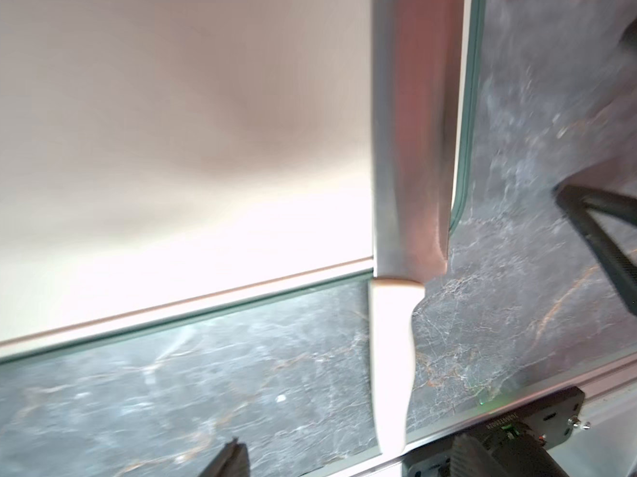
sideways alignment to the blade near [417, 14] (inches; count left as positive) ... -1.1
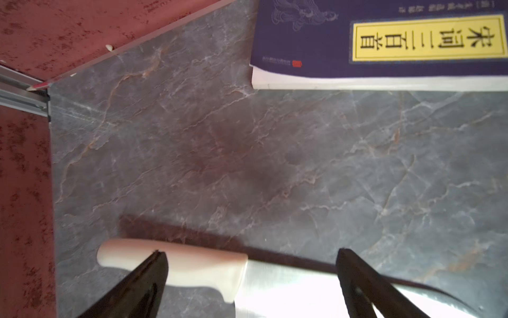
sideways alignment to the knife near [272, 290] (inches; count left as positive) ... -0.6
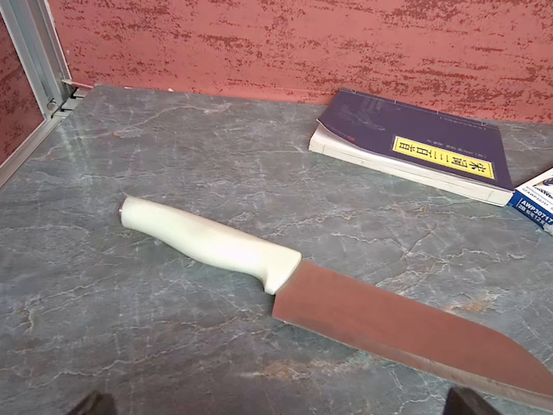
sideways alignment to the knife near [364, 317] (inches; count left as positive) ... -2.1
